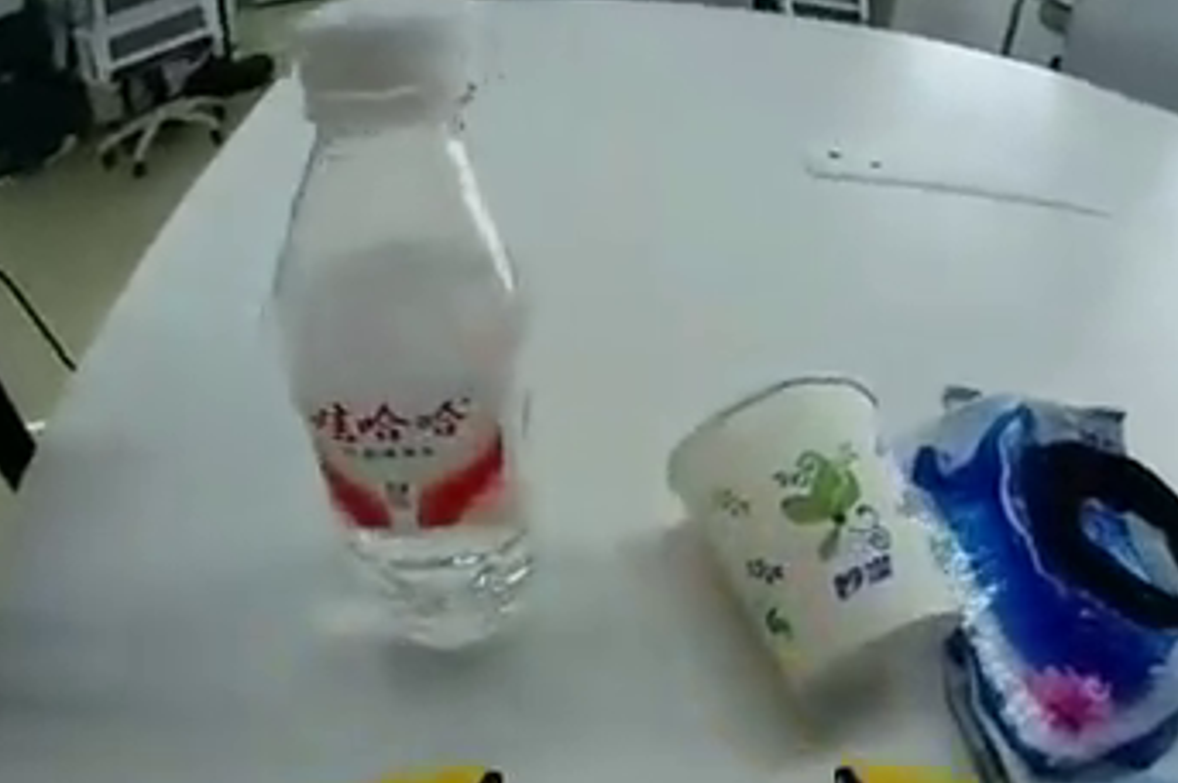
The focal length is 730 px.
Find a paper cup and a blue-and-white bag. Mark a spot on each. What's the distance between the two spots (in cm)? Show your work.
Paper cup: at (815, 523), depth ≈ 19.4 cm
Blue-and-white bag: at (1080, 637), depth ≈ 21.0 cm
Gap across the image ≈ 10.7 cm
Depth gap = 21.0 − 19.4 = 1.6 cm
Straight-line distance = √(gap across the image² + depth gap²) = √(10.7² + 1.6²) = 10.8 cm
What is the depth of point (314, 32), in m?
0.10
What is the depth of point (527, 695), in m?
0.21
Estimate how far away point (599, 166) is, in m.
0.46
